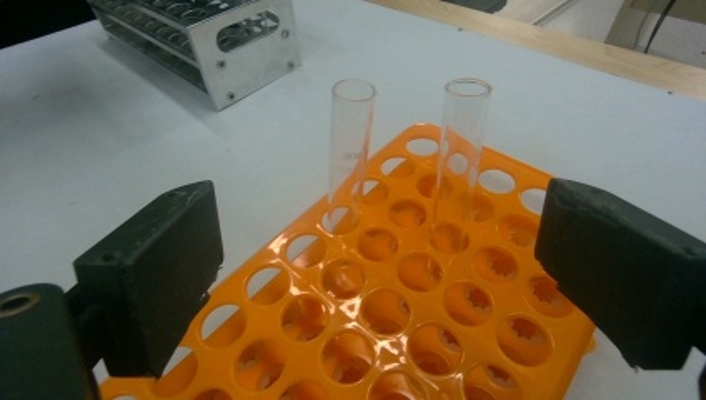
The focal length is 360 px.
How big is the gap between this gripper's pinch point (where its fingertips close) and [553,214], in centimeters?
4.7

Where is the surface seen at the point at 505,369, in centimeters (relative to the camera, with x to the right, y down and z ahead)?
(5.2, 5.7, 12.2)

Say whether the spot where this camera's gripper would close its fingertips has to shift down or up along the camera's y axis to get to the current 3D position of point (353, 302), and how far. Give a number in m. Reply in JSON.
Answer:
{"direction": "down", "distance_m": 0.034}

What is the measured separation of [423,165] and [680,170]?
189 mm

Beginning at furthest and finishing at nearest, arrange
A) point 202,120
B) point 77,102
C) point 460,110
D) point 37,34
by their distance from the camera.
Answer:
point 37,34, point 77,102, point 202,120, point 460,110

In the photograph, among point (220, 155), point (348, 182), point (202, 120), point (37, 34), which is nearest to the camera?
point (348, 182)

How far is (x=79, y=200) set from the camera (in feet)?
0.84

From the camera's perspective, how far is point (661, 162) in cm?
24.7

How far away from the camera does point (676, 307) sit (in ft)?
0.20

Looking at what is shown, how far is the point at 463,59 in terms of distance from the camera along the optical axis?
1.165 feet

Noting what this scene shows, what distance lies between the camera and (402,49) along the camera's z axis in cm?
37.5

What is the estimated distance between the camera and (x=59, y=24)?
1.613ft

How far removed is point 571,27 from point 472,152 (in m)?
2.23

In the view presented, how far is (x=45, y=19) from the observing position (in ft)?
1.59

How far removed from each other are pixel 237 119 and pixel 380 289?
0.23 metres

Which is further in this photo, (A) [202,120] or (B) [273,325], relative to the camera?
(A) [202,120]

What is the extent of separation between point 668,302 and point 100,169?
0.33 meters

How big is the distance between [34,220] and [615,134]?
0.42m

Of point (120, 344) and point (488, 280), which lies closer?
point (120, 344)

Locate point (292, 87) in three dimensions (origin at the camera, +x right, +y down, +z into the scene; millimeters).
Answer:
(-56, -105, 339)

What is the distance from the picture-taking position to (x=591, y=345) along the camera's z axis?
154 mm

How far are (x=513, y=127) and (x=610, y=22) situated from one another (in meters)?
2.18

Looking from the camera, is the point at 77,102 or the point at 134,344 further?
the point at 77,102

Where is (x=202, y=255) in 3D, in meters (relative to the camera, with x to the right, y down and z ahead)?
(-0.034, 0.013, 0.083)

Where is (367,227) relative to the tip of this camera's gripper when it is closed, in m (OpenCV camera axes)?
(-0.002, 0.006, 0.054)

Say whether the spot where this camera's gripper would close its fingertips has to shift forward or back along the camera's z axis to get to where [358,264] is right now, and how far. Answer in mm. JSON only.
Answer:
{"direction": "forward", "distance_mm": 41}

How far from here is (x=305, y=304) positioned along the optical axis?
0.477 feet
